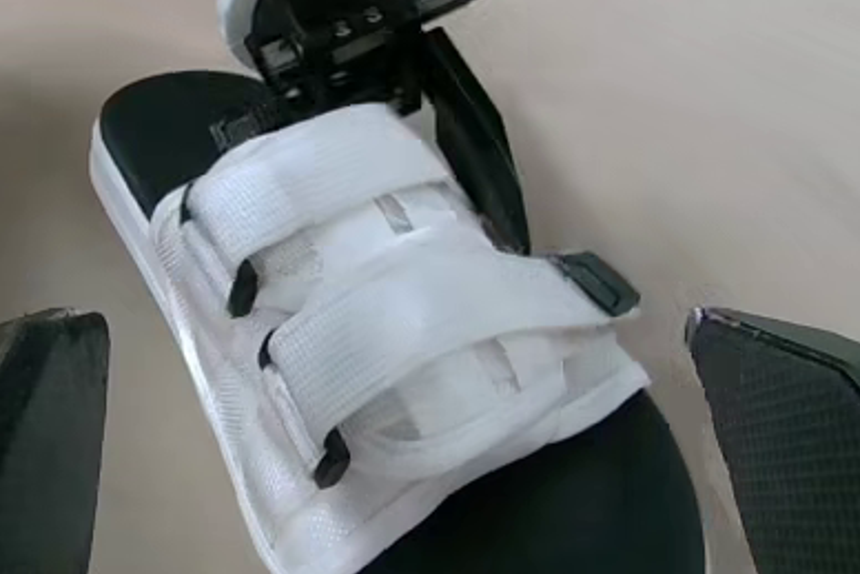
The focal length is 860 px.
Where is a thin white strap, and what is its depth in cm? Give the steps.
Position in the image: (306, 173)
Opposite edges: (199, 223), (414, 134)
Size in the image = √((414 - 199)² + (223 - 134)²) = 233 px
Real size ≈ 5.5 cm
Distance = focal length × real size / size in the image = 860 × 5.5 / 233 = 20.3 cm
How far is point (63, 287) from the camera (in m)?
0.27
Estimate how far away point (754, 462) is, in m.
0.09
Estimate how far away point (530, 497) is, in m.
0.19
